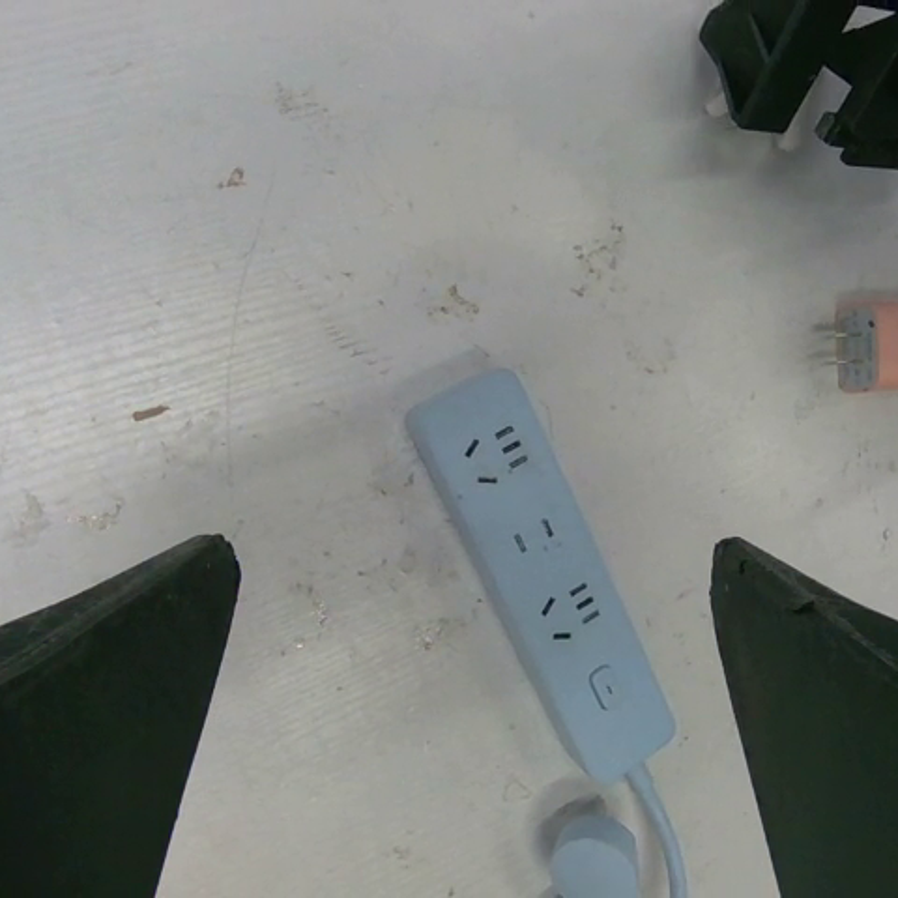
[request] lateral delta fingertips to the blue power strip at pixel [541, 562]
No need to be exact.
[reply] right 0.02 m
